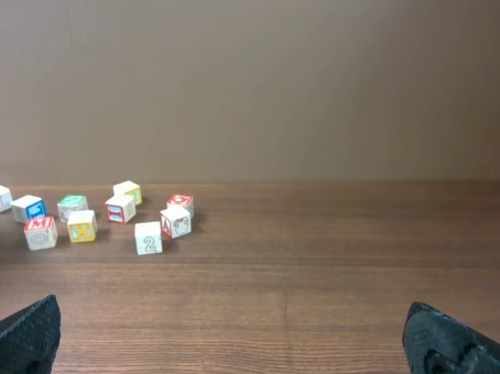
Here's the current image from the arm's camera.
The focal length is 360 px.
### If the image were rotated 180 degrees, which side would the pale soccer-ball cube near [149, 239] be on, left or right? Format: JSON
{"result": "right"}

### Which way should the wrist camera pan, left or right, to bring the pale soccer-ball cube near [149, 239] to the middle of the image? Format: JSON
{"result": "left"}

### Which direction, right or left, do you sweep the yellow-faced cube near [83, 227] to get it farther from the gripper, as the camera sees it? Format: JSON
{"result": "left"}

